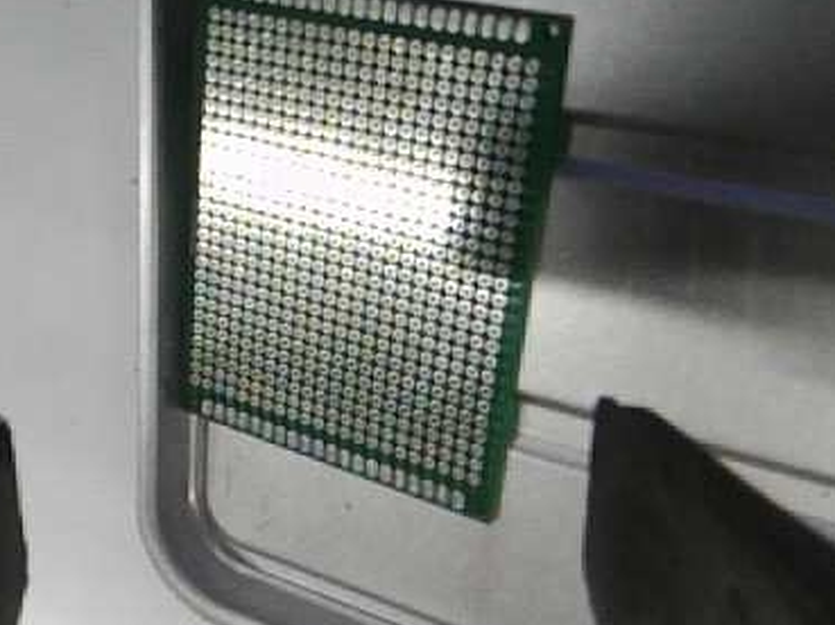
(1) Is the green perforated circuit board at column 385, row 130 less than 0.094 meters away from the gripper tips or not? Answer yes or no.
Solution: Yes.
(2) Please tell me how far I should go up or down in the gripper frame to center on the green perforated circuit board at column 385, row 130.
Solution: Up: 0.021 meters.
